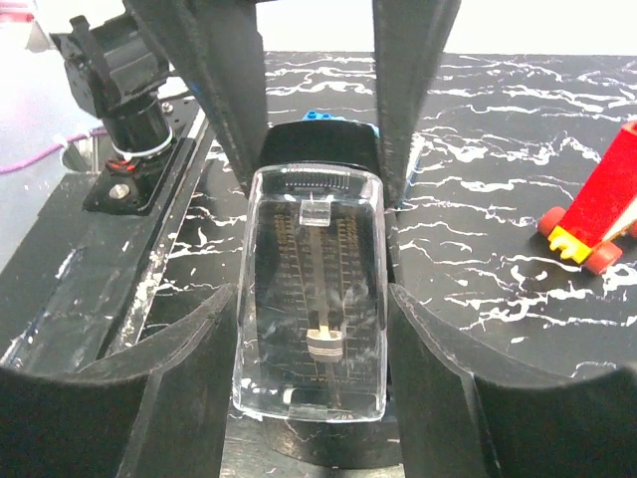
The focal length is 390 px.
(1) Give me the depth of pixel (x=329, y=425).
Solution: about 25.9 cm
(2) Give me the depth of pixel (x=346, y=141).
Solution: about 12.4 cm
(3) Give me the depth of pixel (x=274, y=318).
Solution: about 12.5 cm
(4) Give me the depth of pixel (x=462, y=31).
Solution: about 59.1 cm
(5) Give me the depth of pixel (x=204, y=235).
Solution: about 36.6 cm
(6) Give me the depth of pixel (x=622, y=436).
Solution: about 3.6 cm
